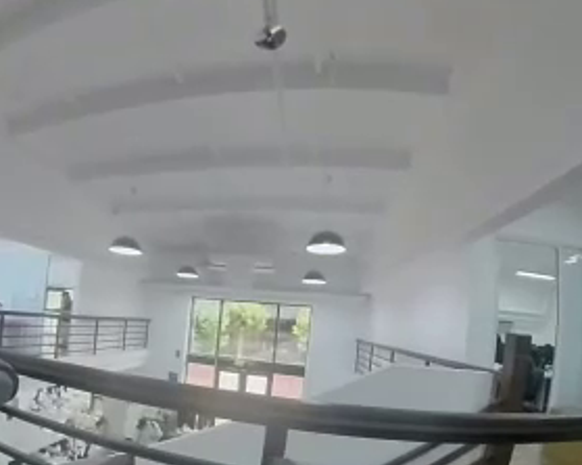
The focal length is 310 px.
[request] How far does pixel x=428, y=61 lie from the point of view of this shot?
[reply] 3.173 m
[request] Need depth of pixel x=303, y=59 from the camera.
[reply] 3.274 m
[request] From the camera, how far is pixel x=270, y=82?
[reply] 3.543 m
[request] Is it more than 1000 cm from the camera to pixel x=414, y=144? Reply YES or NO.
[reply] NO
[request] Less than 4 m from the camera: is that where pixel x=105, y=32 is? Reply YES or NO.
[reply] YES
